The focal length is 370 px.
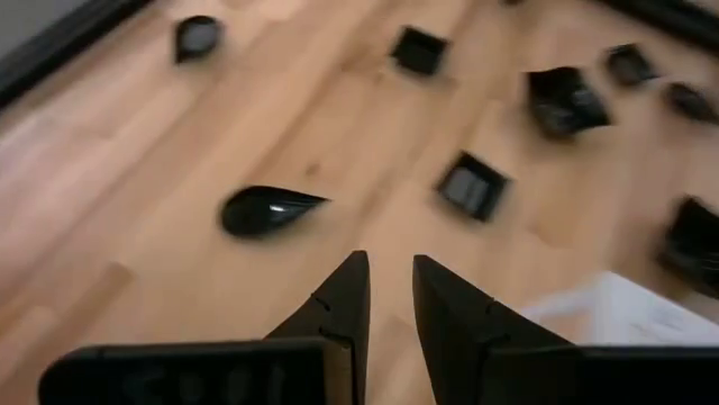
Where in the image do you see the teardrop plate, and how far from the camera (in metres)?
(267, 210), 0.316 metres

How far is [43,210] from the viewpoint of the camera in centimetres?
30.7

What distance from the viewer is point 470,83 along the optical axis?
1.428 feet

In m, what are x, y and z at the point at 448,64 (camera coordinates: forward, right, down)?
(0.444, 0.105, -0.173)

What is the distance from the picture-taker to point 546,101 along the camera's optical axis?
40.3 centimetres

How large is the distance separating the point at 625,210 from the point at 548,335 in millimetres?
414

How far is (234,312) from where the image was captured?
29.5 cm

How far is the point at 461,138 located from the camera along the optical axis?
0.399m

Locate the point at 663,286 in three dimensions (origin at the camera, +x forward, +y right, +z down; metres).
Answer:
(0.357, 0.299, 0.080)

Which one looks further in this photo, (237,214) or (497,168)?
(497,168)

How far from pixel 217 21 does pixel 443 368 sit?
1.479ft

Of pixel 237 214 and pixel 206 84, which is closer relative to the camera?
pixel 237 214

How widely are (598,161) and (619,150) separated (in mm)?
38

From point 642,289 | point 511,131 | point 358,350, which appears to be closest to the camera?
point 358,350

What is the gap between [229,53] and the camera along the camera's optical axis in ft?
1.330

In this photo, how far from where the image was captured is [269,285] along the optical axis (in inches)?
12.10

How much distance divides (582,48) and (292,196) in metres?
0.449

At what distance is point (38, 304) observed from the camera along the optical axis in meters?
0.277
